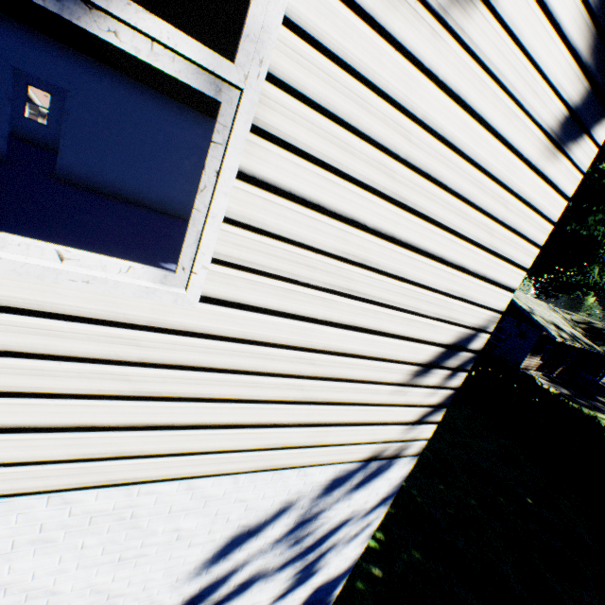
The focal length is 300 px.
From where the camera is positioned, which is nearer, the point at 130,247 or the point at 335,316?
the point at 335,316

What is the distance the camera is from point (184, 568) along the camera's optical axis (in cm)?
188

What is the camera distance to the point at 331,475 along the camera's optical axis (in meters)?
2.12

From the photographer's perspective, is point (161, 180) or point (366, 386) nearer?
point (366, 386)

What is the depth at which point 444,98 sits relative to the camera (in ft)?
4.37

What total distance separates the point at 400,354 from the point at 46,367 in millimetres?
1747

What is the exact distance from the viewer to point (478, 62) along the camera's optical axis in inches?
52.3

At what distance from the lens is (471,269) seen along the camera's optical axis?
73.4 inches

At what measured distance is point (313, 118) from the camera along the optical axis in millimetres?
1141

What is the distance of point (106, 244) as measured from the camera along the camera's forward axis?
15.4 feet

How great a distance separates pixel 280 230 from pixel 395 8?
0.90 m

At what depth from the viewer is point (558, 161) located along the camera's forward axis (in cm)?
180

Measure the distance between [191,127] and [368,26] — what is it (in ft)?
32.9

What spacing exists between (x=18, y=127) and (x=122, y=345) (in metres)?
20.9

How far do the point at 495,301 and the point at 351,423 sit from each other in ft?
4.30

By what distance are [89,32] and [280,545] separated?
2.92 metres

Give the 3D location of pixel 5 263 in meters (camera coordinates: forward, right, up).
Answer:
(0.93, -0.91, 0.12)

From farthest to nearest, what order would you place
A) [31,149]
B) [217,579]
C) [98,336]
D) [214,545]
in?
[31,149]
[217,579]
[214,545]
[98,336]

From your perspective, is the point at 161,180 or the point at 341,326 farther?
the point at 161,180

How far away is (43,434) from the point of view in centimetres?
120

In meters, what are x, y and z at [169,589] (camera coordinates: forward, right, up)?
(1.90, -0.83, -1.80)

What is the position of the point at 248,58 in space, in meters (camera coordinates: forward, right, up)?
(0.98, -0.18, 0.79)

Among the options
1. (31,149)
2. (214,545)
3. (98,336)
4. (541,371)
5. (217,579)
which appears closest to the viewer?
(98,336)
